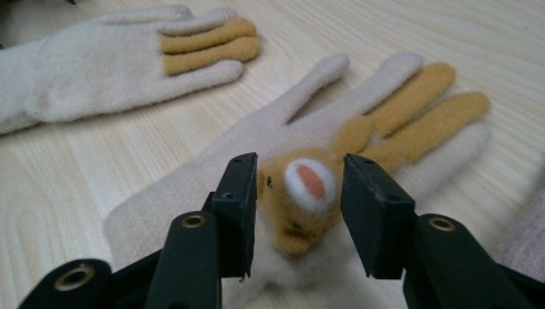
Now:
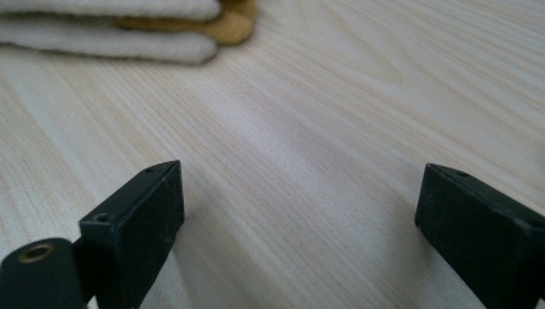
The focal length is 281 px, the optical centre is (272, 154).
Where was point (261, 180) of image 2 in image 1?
hidden
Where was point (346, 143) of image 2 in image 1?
hidden
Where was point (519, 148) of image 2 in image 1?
hidden
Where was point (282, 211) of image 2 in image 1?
hidden
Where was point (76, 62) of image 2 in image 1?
[111, 121]
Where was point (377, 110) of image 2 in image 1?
hidden
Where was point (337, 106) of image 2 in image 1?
hidden
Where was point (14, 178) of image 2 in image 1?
[61, 213]
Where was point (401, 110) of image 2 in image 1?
hidden
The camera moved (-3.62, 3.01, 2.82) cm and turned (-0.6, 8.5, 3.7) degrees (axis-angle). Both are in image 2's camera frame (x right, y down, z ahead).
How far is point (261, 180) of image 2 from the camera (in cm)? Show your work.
Same point in image 1: hidden, so can't triangulate
Depth: about 10.8 cm
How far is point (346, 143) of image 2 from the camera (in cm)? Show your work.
Same point in image 1: hidden, so can't triangulate
Depth: about 11.7 cm
